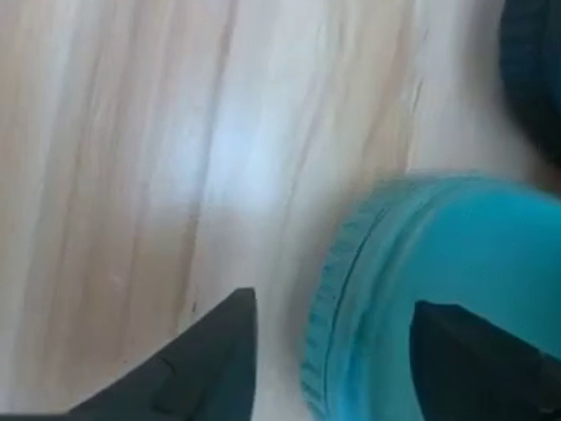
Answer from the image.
Operator: 0.03 m — is the point at (x=221, y=394) closer than that to the camera?
Robot: no
Operator: 0.058 m — is the point at (x=473, y=224) closer than that to the camera?
Robot: no
Operator: 0.22 m — is the point at (x=283, y=214) closer than that to the camera?
Robot: yes
Operator: 0.2 m — is the point at (x=444, y=143) closer than that to the camera?
Robot: yes
Operator: 0.07 m — is the point at (x=217, y=182) closer than that to the camera?
Robot: no
Operator: 0.065 m — is the point at (x=121, y=175) closer than that to the camera?
Robot: no
